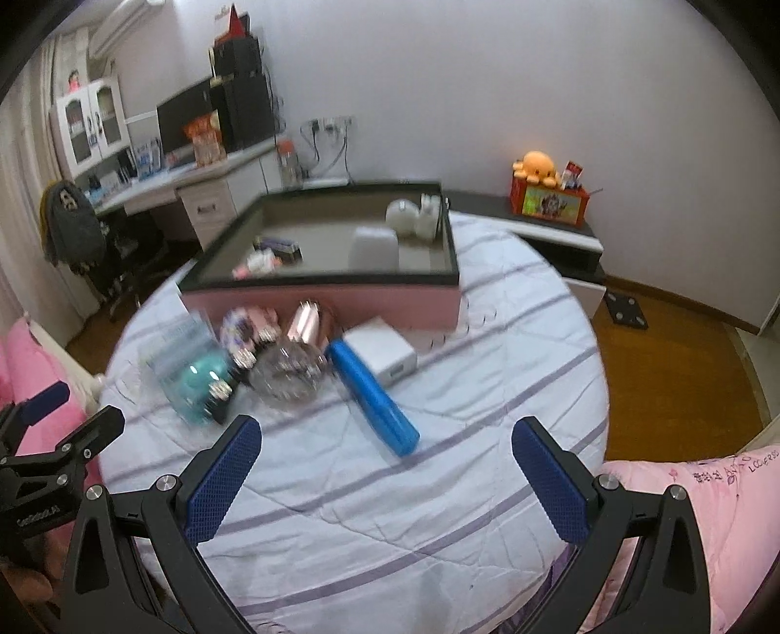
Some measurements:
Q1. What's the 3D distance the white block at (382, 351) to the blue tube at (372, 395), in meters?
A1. roughly 0.040 meters

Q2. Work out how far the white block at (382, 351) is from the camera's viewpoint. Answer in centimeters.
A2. roughly 22.8 centimeters

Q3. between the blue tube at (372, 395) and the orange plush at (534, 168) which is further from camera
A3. the orange plush

